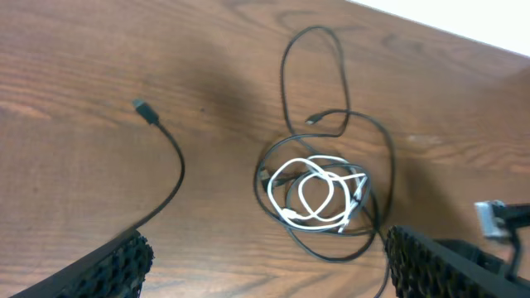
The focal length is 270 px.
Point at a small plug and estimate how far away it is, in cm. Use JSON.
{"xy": [144, 110], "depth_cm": 35.3}
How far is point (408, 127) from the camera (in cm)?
50.5
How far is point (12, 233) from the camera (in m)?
0.272
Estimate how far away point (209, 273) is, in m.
0.320
